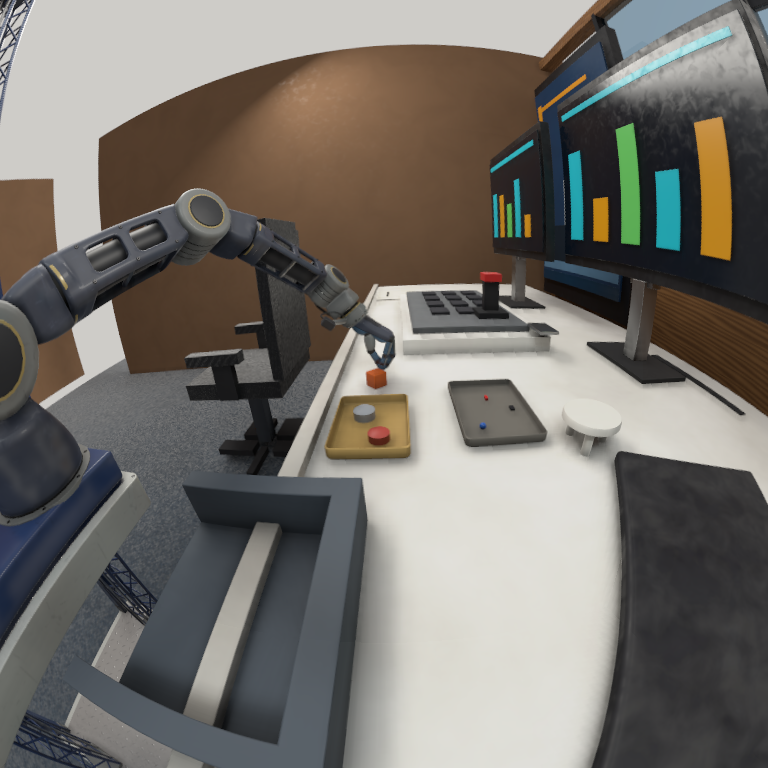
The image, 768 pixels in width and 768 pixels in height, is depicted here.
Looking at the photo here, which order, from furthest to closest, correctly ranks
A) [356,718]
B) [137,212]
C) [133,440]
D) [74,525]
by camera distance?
[137,212] → [133,440] → [74,525] → [356,718]

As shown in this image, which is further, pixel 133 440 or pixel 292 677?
pixel 133 440

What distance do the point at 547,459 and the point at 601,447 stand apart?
0.362ft

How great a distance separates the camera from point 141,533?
45.93 inches

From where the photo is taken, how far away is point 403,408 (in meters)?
0.620

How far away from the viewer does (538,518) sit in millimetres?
346

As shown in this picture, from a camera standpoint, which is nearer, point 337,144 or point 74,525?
point 74,525

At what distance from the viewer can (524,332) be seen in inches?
35.48

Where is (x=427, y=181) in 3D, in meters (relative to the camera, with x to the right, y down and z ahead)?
(0.374, -1.741, 2.450)

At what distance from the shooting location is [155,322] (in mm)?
3049

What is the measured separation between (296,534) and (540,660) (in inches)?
11.47

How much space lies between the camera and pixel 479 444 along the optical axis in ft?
1.606

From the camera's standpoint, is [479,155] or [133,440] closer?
[133,440]

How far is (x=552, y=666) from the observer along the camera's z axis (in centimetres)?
18.1

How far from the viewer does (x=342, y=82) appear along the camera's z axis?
205.2 centimetres

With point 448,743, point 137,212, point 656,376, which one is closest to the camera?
point 448,743

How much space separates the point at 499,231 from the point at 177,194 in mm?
3046

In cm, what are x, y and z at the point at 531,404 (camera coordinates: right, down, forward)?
(29.0, 4.0, 60.3)

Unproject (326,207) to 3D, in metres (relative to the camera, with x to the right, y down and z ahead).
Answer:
(-0.504, -1.546, 2.575)

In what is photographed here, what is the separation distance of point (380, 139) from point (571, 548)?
3.055 m

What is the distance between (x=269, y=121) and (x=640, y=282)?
314.8 cm

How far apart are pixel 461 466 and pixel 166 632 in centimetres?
42.9

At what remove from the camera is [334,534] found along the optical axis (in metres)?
0.272
